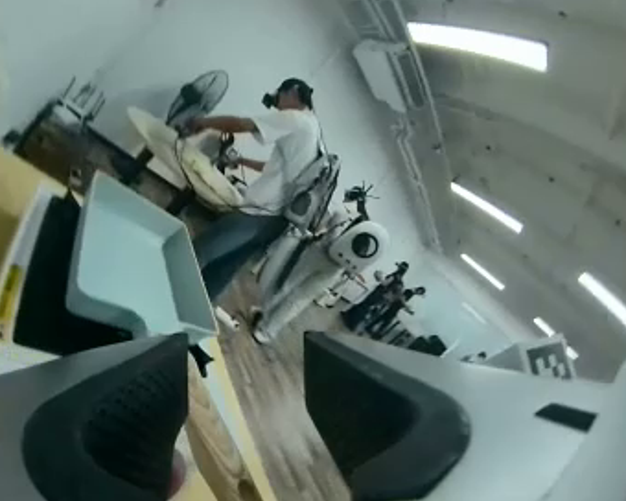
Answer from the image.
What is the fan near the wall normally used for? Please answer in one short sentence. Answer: It is normally used to circulate air and cool people in a room.
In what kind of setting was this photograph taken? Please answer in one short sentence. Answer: It was taken in an indoor workspace with robotic equipment.
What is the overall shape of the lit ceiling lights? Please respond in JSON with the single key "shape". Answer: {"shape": "long rectangular strip"}
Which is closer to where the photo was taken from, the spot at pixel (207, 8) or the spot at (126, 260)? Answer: spot at (126, 260)
